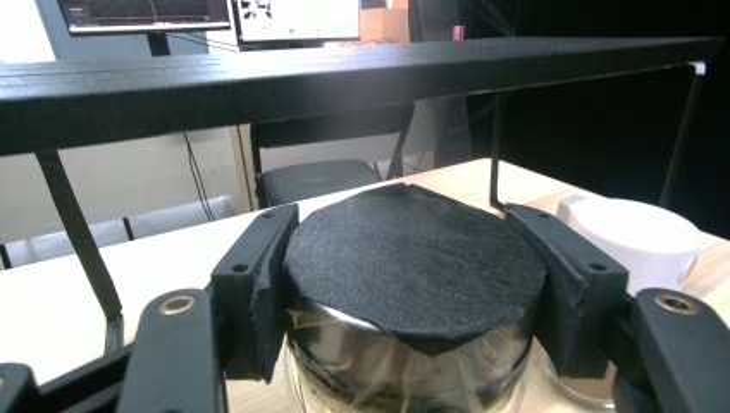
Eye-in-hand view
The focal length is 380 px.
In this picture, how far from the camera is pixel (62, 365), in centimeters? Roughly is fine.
approx. 29 cm
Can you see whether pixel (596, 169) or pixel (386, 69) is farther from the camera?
pixel (596, 169)
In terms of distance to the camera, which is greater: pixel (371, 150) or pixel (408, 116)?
pixel (371, 150)
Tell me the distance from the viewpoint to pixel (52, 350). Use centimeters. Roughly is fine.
approx. 31 cm
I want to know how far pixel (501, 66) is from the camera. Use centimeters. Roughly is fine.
approx. 19 cm
